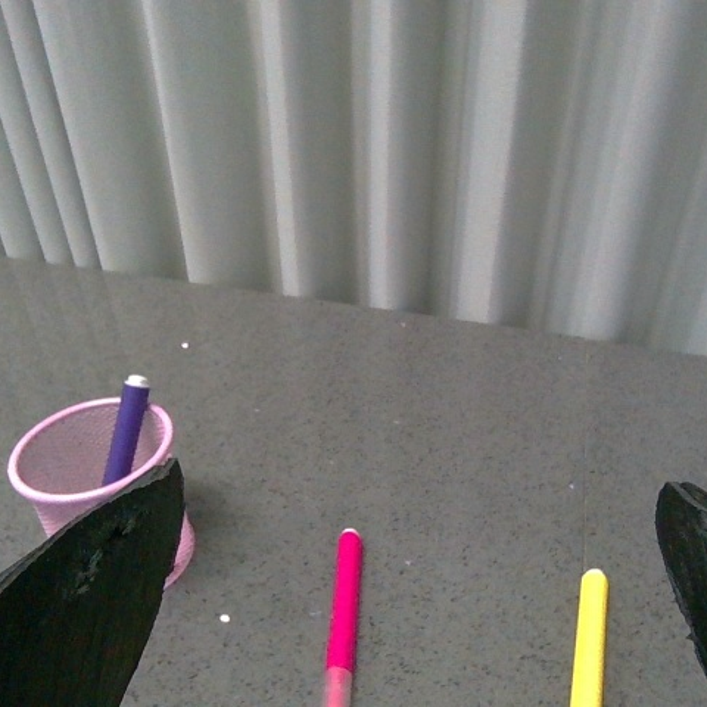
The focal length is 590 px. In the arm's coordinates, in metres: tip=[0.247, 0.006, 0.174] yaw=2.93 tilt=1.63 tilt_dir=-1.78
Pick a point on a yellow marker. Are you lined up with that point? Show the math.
Yellow marker: pixel (595, 588)
Going straight down, the gripper lands: below the picture
Offset right in the picture ≈ 0.119 m
Offset up in the picture ≈ 0.175 m
Picture right, in the arm's axes = (cos(yaw), sin(yaw)) = (cos(2.93), sin(2.93)) = (-0.978, 0.210)
Picture up, in the arm's axes = (-sin(yaw), cos(yaw)) = (-0.210, -0.978)
Move = offset right × picture right + offset up × picture up = 0.119 × (-0.978, 0.210) + 0.175 × (-0.210, -0.978) = (-0.153, -0.146) m
New position = tip + move = (0.247, 0.006) + (-0.153, -0.146) = (0.094, -0.140) m
Length of the move = √((-0.153)² + (-0.146)²) = 0.211 m
Lined up (within 0.02 m)? 0.211 ≥ 0.02, so no
